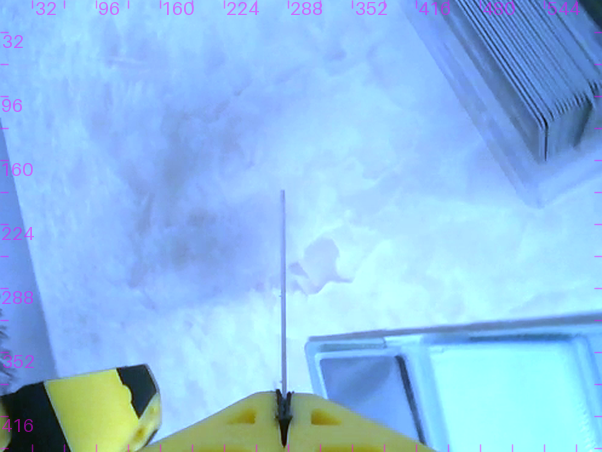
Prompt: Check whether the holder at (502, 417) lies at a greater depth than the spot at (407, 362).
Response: No

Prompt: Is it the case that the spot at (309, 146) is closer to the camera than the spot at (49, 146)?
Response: Yes

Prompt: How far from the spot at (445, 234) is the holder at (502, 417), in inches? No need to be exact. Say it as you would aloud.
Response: Three inches

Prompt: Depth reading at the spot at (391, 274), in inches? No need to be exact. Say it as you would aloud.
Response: Nine inches

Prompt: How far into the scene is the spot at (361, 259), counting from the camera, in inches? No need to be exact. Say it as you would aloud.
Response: Nine inches

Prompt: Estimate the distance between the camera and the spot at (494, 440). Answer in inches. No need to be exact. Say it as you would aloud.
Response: Eight inches

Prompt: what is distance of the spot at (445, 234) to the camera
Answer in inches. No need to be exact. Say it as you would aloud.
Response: Eight inches

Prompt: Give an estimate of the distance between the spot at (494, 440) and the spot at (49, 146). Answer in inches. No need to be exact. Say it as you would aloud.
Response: Twenty-one inches

